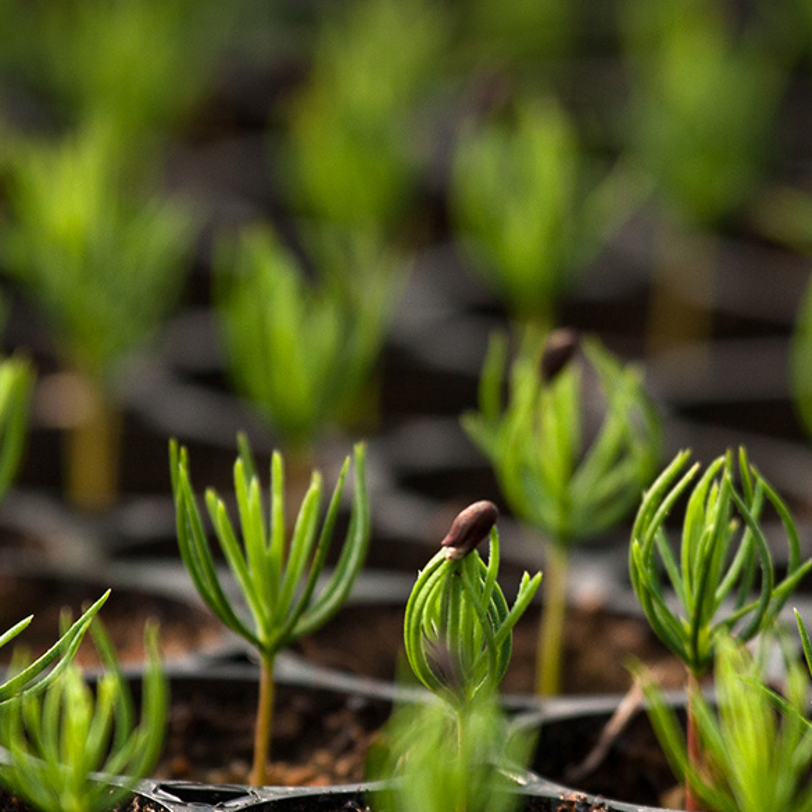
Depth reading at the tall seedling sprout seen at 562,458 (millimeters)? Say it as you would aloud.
Three hundred seventy-three millimetres.
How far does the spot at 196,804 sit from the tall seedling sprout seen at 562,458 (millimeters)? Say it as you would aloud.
Sixty-four millimetres.
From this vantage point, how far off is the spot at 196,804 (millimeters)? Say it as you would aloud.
Three hundred forty-one millimetres.
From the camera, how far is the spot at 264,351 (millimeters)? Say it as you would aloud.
Four hundred twenty-one millimetres.
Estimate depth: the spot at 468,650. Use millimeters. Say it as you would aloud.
Three hundred sixteen millimetres.
